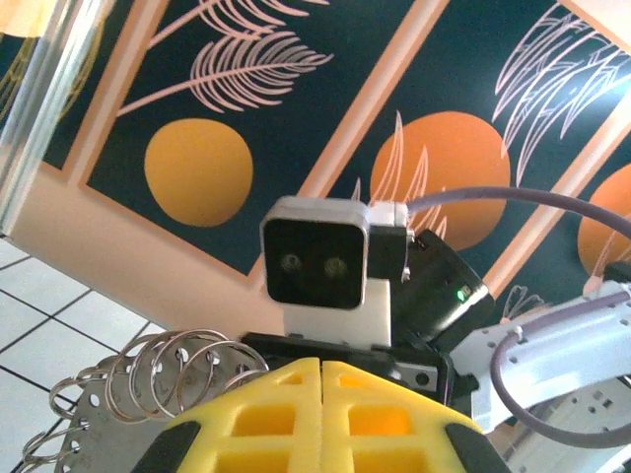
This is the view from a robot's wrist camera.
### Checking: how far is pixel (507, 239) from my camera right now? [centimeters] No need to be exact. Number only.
66

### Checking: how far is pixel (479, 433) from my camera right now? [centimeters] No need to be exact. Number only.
6

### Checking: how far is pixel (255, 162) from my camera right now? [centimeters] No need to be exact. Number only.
63

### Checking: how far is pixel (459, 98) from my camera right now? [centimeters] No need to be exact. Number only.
60

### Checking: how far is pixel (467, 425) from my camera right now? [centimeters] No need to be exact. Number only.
6

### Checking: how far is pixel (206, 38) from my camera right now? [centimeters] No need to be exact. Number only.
58

